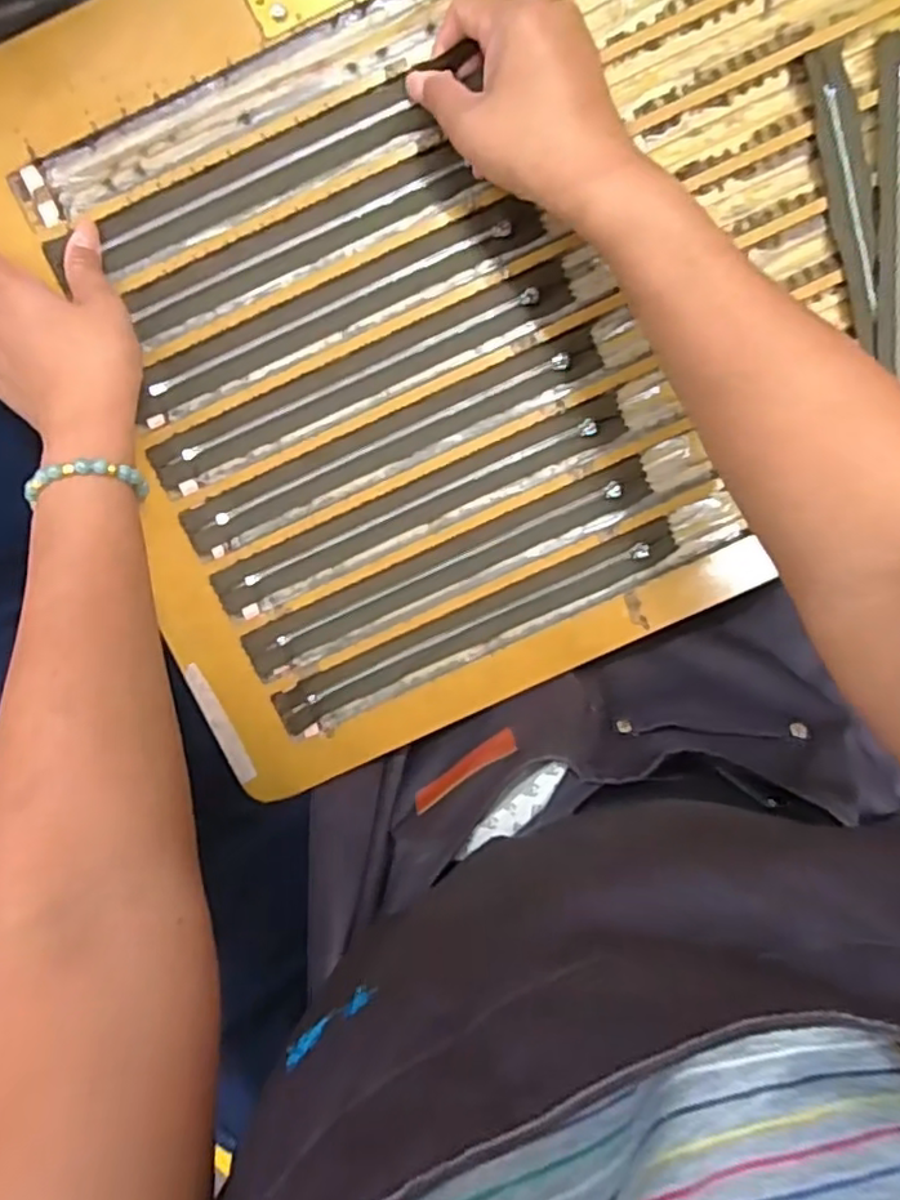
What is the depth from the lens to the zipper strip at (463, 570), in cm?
44.7
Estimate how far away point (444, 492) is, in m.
0.435
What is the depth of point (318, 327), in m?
0.419
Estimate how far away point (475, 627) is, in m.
0.448
